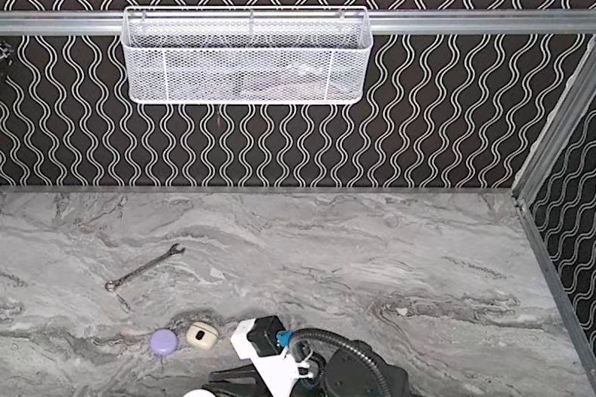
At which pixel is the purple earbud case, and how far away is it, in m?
(163, 340), 0.980 m
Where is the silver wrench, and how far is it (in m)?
(109, 286), 1.069 m
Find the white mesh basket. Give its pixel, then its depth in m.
(259, 56), 1.036 m
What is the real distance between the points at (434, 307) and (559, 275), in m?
0.313
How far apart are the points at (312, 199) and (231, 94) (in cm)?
37.3
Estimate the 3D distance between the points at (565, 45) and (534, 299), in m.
0.464
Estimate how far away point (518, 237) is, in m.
1.154
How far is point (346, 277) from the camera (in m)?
1.091
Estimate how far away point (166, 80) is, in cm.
90.3
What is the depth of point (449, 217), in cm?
118.9
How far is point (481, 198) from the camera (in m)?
1.220
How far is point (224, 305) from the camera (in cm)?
105.3
